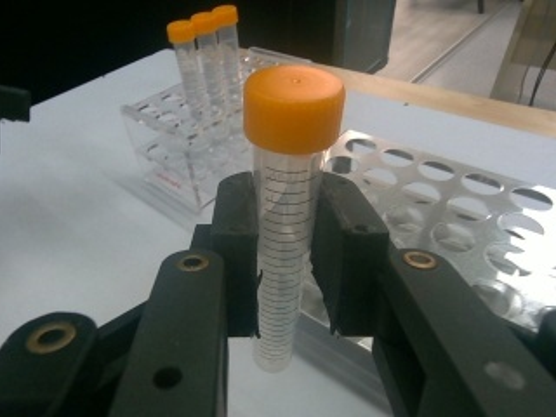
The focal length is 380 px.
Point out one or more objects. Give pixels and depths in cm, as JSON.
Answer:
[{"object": "tube", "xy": [284, 226], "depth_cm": 8.5}]

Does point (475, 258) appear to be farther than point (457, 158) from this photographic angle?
No

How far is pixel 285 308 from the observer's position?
10.3 centimetres

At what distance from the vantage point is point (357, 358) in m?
0.211

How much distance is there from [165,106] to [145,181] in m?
0.079

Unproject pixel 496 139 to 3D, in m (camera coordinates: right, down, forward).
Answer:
(0.205, -0.065, 0.366)

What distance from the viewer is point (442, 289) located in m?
0.065

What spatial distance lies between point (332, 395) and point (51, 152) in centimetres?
36.1

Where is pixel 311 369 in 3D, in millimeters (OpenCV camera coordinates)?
(18, 88, 207)

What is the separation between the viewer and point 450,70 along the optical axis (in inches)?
84.37

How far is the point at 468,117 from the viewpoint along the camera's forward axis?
440 mm

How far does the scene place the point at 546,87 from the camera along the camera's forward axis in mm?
1853

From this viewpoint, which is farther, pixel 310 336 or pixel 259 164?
pixel 310 336

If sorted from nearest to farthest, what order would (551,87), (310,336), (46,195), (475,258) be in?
(475,258)
(310,336)
(46,195)
(551,87)

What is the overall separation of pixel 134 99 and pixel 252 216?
1.481 ft

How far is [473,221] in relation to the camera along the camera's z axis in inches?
7.14

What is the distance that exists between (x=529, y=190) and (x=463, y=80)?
2124 mm

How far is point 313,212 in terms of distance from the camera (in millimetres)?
88
